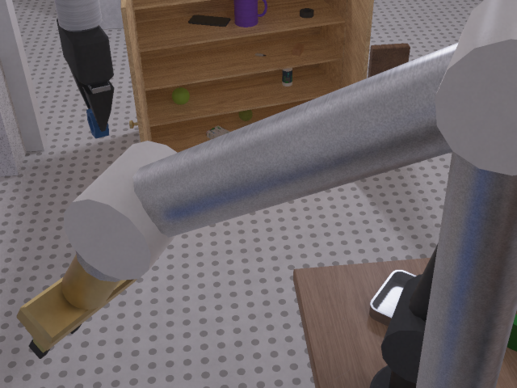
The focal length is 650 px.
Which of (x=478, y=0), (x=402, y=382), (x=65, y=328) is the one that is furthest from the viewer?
(x=478, y=0)

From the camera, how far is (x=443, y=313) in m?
0.417

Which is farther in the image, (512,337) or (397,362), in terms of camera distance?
(512,337)

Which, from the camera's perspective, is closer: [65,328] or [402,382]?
[65,328]

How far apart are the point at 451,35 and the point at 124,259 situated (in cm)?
337.3

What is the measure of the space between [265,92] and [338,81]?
1.004ft

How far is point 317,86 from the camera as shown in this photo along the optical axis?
2728 mm

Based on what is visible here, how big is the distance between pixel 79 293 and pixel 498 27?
397 millimetres

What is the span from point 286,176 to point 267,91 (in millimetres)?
2353

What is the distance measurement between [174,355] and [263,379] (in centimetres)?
26.5

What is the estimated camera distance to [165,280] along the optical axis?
2.063 m

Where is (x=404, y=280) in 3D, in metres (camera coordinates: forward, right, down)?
(1.029, 0.231, 0.137)

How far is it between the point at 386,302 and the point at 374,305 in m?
0.021

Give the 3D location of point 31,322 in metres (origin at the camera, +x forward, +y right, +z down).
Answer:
(0.553, -0.193, 0.110)

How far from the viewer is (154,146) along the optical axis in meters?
0.484

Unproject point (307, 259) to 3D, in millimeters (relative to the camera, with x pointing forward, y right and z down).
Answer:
(2130, 160, 216)

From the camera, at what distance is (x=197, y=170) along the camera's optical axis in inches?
16.34

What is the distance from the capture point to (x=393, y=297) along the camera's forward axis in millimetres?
1001

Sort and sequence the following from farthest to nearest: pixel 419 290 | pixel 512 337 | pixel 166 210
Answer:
pixel 512 337 > pixel 419 290 > pixel 166 210

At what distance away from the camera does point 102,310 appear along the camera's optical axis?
196.6 centimetres

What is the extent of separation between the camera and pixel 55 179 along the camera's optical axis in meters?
2.507

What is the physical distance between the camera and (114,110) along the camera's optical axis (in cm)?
292.4
